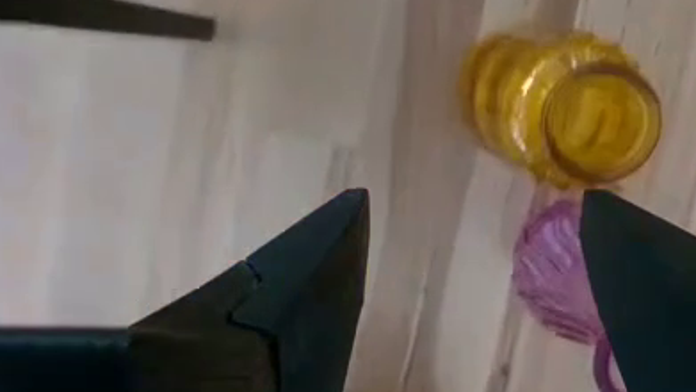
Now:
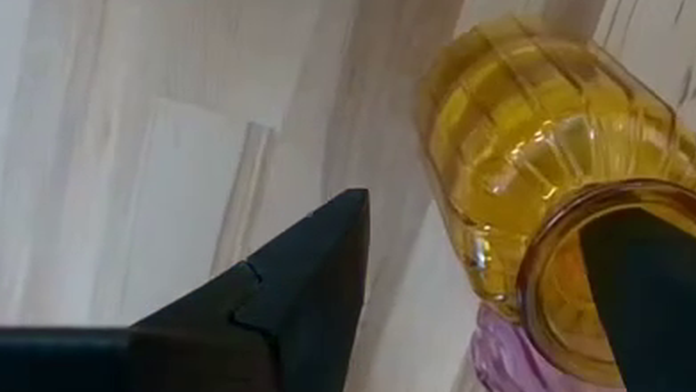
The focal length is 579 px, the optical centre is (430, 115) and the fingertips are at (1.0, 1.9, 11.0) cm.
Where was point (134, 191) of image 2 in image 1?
[253, 204]
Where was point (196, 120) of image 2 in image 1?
[296, 149]
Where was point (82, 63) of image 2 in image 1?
[215, 116]
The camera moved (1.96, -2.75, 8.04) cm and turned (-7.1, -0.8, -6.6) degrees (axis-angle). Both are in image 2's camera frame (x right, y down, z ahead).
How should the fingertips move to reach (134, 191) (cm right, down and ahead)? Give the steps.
In image 1: (253, 204)
Lens distortion: small
Without the rotation = (253, 204) rotated by (7.1, 0.8, 6.6) degrees = (259, 111)
Shift in x = 259 - 134 = 125 px
Pixels from centre = 259 - 430 = -171 px
Depth = (focal length * move right - pixels from centre * move ahead) / shift = (579 * 1.96 - (-171) * 8.04) / 125 = (1134.84 - (-1374.84)) / 125 = 2509.68 / 125 = 20.1 cm
Right of the camera = (x - centre x) * depth / focal length = (134 - 430) * 20.1 / 579 = -10.3 cm
Down from the camera = (y - centre y) * depth / focal length = (191 - 115) * 20.1 / 579 = 2.6 cm
Offset = (right, down, depth) - fingertips = (-10.3, 2.6, 20.1) - (1.0, 1.9, 11.0) = (-11.3, 0.7, 9.1) cm
Between the fingers? no
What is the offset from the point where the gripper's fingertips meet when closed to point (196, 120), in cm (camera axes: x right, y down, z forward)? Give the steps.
In image 1: (296, 149)
Lens distortion: small
Without the rotation = (296, 149) rotated by (7.1, 0.8, 6.6) degrees = (305, 62)
Shift in x = 305 - 196 = 109 px
Pixels from centre = 305 - 430 = -125 px
Depth = (focal length * move right - pixels from centre * move ahead) / shift = (579 * 1.96 - (-125) * 8.04) / 109 = (1134.84 - (-1005)) / 109 = 2139.84 / 109 = 19.6 cm
Right of the camera = (x - centre x) * depth / focal length = (196 - 430) * 19.6 / 579 = -7.9 cm
Down from the camera = (y - centre y) * depth / focal length = (120 - 115) * 19.6 / 579 = 0.2 cm
Offset = (right, down, depth) - fingertips = (-7.9, 0.2, 19.6) - (1.0, 1.9, 11.0) = (-8.9, -1.7, 8.6) cm
Between the fingers? no
